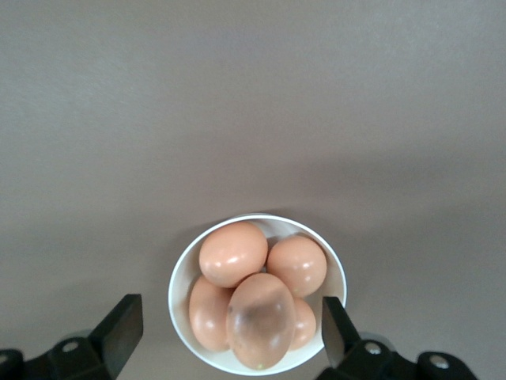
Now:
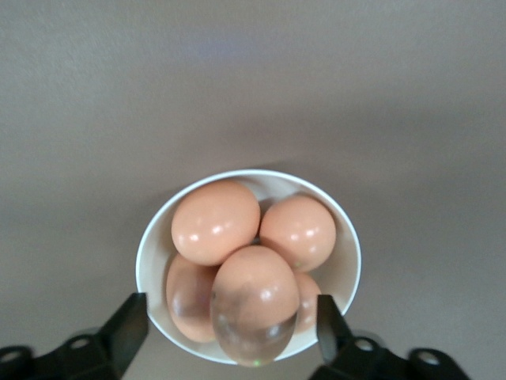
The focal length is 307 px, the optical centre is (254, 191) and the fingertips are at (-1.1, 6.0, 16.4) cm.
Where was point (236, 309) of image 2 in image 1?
[247, 320]
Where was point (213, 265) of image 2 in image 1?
[230, 287]
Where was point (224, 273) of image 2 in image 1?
[239, 293]
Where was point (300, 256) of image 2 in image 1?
[297, 284]
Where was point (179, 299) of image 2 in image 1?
[200, 315]
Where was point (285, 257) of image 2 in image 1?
[286, 283]
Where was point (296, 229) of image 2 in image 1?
[295, 261]
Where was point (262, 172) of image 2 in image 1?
[270, 217]
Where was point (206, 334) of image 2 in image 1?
[221, 344]
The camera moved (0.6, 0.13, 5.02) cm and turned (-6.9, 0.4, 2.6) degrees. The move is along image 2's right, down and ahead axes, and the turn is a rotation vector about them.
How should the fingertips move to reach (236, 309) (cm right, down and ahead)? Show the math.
Same point in image 1: (247, 320)
Lens distortion: small
With the camera's turn undone = (247, 320) rotated by (6.9, -0.4, -2.6) degrees = (250, 279)
Shift in y = 279 - 309 = -30 px
Pixels from centre = 279 - 191 = 88 px
Depth = (focal length * move down - pixels from centre * move ahead) / shift = (307 * 0.13 - 88 * 5.02) / (-30) = (39.91 - 441.76) / (-30) = -401.85 / (-30) = 13.4 cm
Right of the camera = (x - centre x) * depth / focal length = (236 - 254) * 13.4 / 307 = -0.8 cm
Down from the camera = (y - centre y) * depth / focal length = (309 - 191) * 13.4 / 307 = 5.2 cm
From the fingertips = (right, down, depth) - fingertips = (-0.8, 5.2, 13.4) - (-1.1, 6.0, 16.4) = (0.3, -0.8, -3.0) cm
If I closed now, would that point be between the fingertips? maybe
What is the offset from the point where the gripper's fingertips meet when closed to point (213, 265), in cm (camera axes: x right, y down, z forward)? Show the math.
Same point in image 1: (230, 287)
Lens distortion: small
With the camera's turn undone = (230, 287) rotated by (6.9, -0.4, -2.6) degrees = (232, 249)
Shift in x = 232 - 213 = 19 px
Pixels from centre = 232 - 254 = -22 px
Depth = (focal length * move right - pixels from centre * move ahead) / shift = (307 * 0.6 - (-22) * 5.02) / 19 = (184.2 - (-110.44)) / 19 = 294.64 / 19 = 15.5 cm
Right of the camera = (x - centre x) * depth / focal length = (213 - 254) * 15.5 / 307 = -2.1 cm
Down from the camera = (y - centre y) * depth / focal length = (265 - 191) * 15.5 / 307 = 3.7 cm
From the fingertips = (right, down, depth) - fingertips = (-2.1, 3.7, 15.5) - (-1.1, 6.0, 16.4) = (-1.0, -2.3, -0.9) cm
If I closed now, would that point be between the fingertips? no
